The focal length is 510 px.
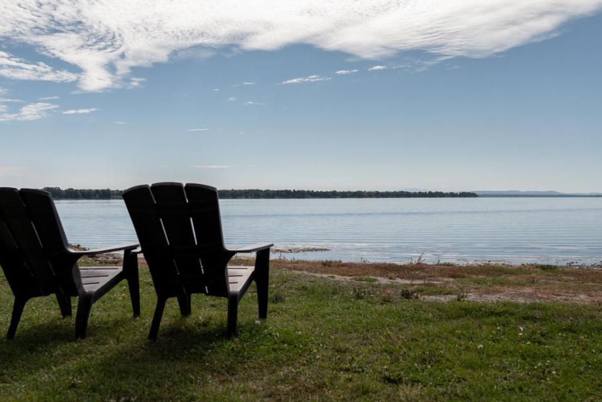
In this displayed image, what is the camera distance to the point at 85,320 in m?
5.99

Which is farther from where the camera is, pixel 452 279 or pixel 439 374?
pixel 452 279

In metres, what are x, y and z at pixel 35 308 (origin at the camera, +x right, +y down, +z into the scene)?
(-3.95, 1.60, 7.76)

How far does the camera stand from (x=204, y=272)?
576cm

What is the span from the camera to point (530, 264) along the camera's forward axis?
2460cm

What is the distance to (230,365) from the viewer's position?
4.96 metres

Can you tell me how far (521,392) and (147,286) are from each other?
7.43 meters

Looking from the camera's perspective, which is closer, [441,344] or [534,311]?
[441,344]

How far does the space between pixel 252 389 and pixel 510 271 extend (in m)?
17.3

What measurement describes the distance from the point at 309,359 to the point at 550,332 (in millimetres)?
3046

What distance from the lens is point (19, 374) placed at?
4786 mm

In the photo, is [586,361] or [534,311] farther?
[534,311]

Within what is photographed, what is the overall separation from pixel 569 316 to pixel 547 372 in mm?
2398

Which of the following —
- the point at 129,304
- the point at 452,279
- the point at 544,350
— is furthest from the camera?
the point at 452,279

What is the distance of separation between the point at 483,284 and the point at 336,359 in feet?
25.8

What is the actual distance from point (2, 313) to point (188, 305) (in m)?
2.74

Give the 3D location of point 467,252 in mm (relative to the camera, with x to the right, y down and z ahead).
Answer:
(12083, 3750, 36405)

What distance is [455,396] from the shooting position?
418 cm

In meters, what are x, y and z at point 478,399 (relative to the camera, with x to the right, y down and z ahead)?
(1.45, 1.62, 4.08)

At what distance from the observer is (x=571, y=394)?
4.12m

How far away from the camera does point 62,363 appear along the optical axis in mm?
5100

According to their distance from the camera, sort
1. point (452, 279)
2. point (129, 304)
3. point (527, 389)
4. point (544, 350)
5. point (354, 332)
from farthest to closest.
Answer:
1. point (452, 279)
2. point (129, 304)
3. point (354, 332)
4. point (544, 350)
5. point (527, 389)

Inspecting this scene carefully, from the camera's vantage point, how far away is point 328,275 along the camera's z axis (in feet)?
48.7
